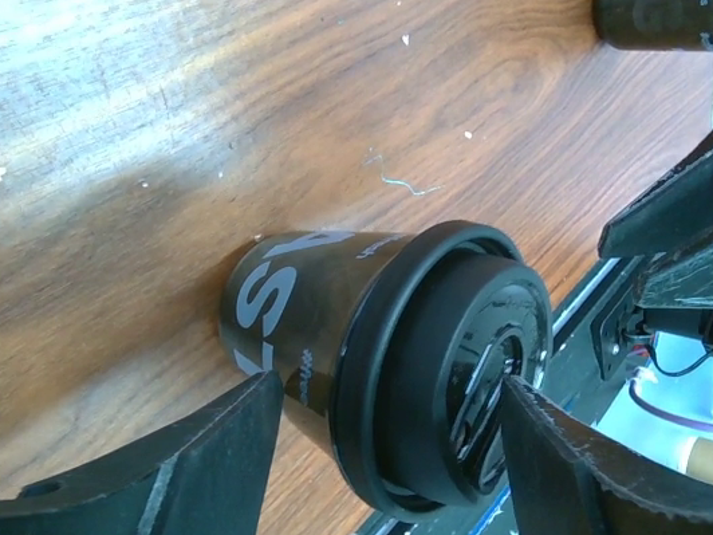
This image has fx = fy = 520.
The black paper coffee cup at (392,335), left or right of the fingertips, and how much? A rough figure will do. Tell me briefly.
2 millimetres right.
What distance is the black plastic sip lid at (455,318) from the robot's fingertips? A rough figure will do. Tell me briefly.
About 31 millimetres.
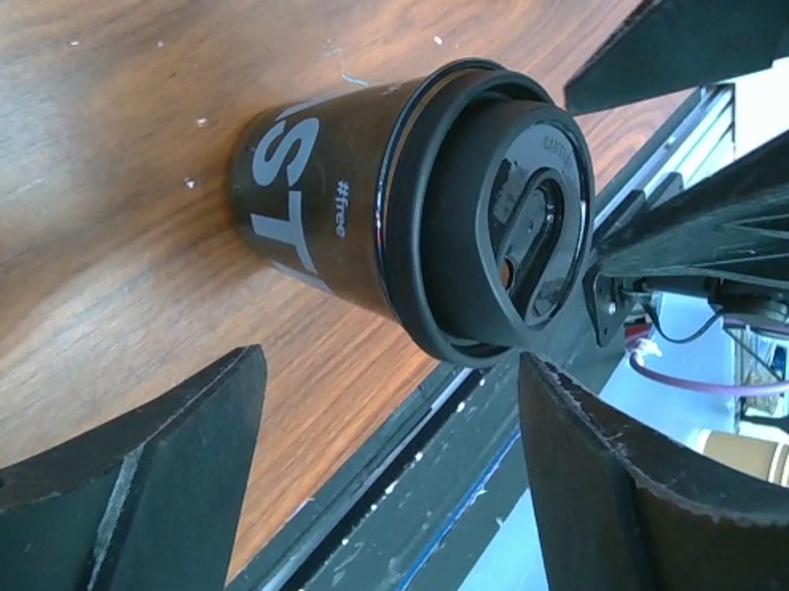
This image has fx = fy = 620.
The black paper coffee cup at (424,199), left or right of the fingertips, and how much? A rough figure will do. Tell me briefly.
9 millimetres right.
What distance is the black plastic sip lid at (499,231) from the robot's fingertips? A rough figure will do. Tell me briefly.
About 46 millimetres.
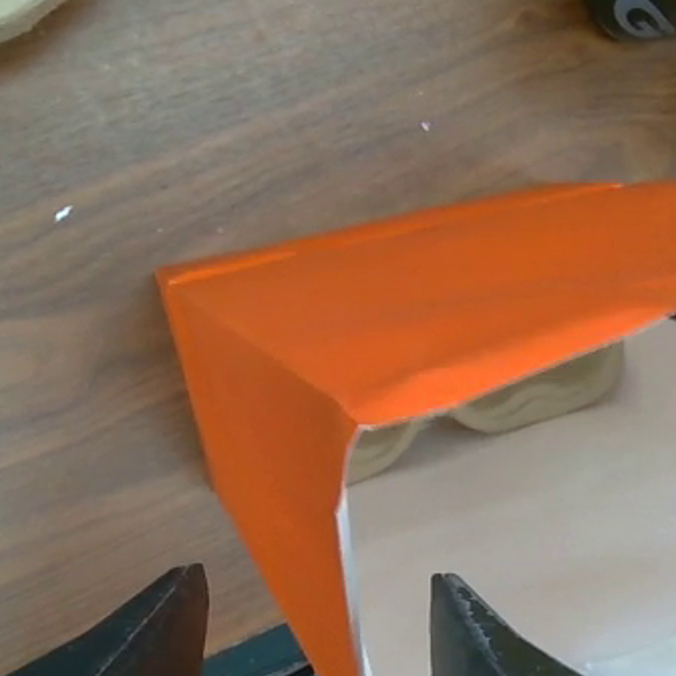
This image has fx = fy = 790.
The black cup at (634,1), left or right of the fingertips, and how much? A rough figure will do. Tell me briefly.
135 millimetres right.
